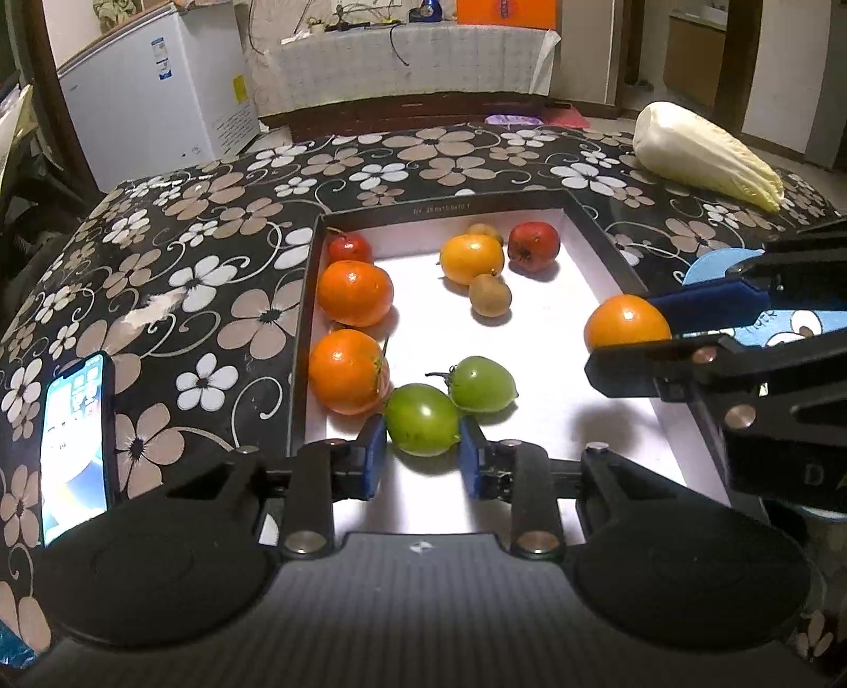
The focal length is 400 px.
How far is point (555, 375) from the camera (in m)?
0.199
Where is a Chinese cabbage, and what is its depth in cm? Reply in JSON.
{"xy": [707, 154], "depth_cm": 29.9}
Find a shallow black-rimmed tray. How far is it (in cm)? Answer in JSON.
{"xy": [303, 338], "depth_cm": 18.0}
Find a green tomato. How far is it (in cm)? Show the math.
Pixel: (420, 426)
Edges: (422, 383), (422, 457)
Size in pixels = 457 - 383 = 74 px
True size ≈ 3.0 cm
Distance from the camera = focal length × true size / size in pixels = 400 × 3.0 / 74 = 16.2 cm
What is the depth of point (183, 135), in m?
1.337
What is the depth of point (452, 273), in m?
0.234
